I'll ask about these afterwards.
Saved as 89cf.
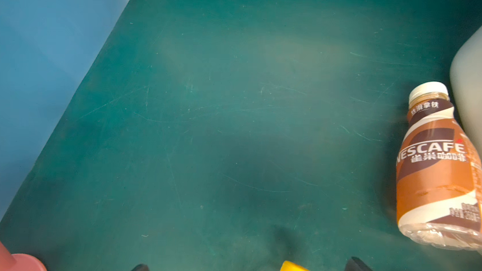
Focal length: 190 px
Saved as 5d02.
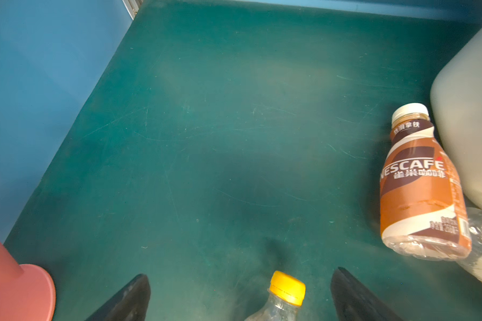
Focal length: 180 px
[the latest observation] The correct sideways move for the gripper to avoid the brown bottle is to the left.
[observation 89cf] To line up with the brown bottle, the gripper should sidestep right.
